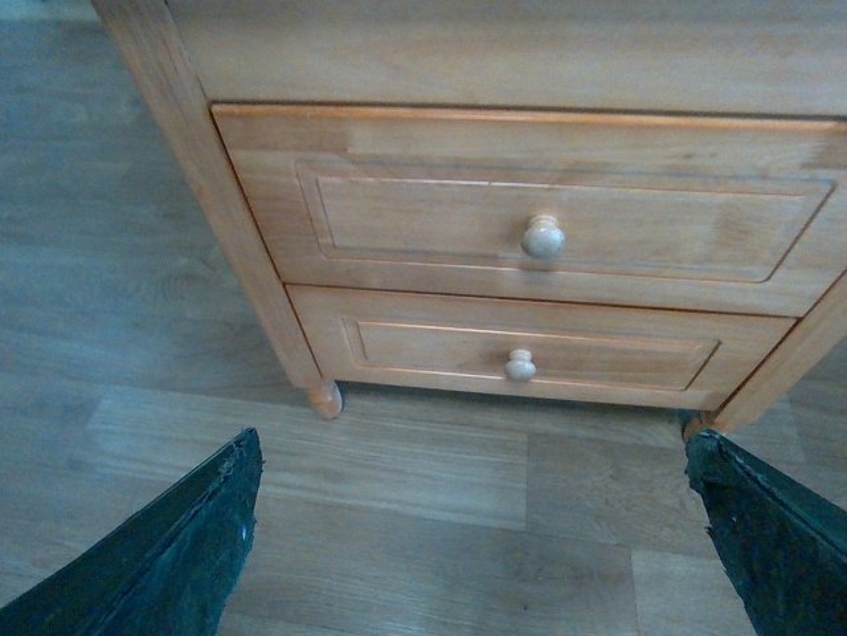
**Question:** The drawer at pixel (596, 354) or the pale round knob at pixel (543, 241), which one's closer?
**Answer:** The pale round knob is the nearer one.

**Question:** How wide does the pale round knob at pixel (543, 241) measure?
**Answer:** Around 2.3 cm, I'd say.

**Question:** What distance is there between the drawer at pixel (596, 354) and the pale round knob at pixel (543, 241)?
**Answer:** 16.0 cm

